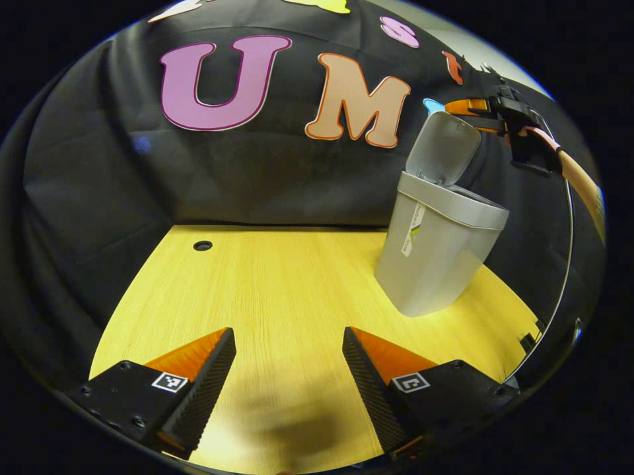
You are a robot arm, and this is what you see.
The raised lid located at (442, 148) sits 37cm from the camera.
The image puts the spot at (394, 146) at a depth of 56cm.
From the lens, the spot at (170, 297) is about 34cm away.
